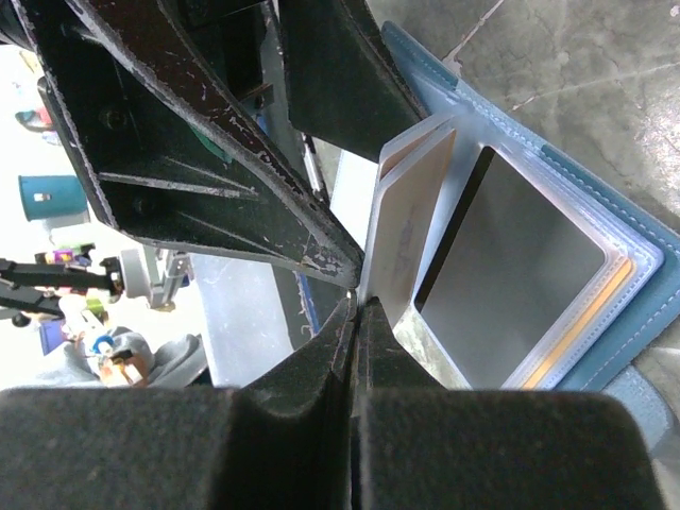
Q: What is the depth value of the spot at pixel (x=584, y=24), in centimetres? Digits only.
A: 12.9
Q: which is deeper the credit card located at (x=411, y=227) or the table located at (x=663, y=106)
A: credit card
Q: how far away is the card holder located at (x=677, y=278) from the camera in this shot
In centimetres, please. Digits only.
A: 11.0
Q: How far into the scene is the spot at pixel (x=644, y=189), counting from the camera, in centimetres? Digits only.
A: 12.0
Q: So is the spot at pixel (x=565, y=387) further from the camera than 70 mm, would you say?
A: yes
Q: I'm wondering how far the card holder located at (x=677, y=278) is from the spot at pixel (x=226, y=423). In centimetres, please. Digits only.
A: 12.2
